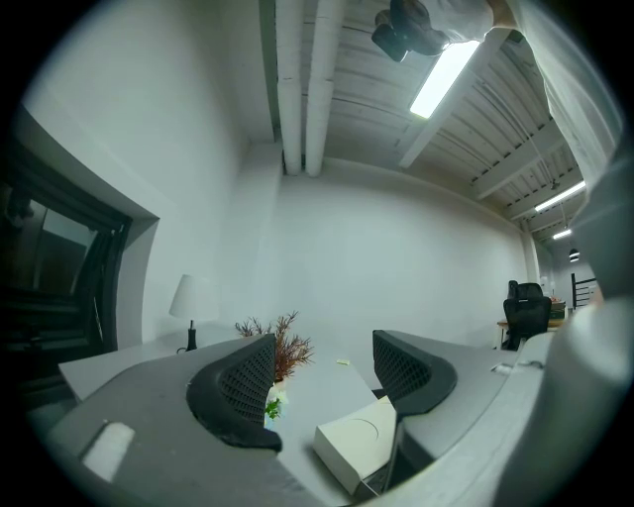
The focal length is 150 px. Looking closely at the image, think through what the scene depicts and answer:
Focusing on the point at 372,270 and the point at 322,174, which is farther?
the point at 322,174

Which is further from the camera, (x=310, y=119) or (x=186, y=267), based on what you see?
(x=310, y=119)

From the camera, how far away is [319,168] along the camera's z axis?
1462 mm

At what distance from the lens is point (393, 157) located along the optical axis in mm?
1572

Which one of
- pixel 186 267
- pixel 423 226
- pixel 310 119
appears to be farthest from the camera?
pixel 423 226

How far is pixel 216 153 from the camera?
2.805 ft

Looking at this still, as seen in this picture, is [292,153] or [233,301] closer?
[233,301]

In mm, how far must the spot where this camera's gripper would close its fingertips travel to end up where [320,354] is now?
815

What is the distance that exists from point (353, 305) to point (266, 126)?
1910 millimetres

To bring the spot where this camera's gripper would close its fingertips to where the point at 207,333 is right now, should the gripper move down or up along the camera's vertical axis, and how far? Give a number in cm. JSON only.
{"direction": "down", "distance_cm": 44.2}

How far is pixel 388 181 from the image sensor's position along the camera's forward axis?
157.9 centimetres

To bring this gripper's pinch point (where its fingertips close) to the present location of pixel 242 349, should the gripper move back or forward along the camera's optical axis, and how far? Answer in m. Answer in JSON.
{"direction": "back", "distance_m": 0.033}

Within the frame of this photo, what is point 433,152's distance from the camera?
146.3 cm

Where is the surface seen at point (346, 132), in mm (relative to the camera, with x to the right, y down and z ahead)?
(323, -1420, 1439)

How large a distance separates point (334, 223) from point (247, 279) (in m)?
0.92

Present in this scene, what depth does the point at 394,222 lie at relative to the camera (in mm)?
1477

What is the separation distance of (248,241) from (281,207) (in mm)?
494

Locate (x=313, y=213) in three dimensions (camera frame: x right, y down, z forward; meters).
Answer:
(-0.047, -0.396, 1.421)

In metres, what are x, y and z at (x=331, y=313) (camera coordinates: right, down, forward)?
(0.114, 0.522, 1.254)

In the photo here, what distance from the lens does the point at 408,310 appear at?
1.31 metres

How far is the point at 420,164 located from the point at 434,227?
0.89m

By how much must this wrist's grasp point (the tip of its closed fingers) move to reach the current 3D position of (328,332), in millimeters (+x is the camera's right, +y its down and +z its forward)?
(80, 633, 1110)

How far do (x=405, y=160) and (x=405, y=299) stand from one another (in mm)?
1577

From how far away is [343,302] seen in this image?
1281 millimetres

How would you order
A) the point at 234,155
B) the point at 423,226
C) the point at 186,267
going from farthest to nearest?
the point at 423,226
the point at 234,155
the point at 186,267

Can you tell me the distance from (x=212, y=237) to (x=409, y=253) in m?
1.82

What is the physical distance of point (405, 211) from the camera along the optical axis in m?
1.52
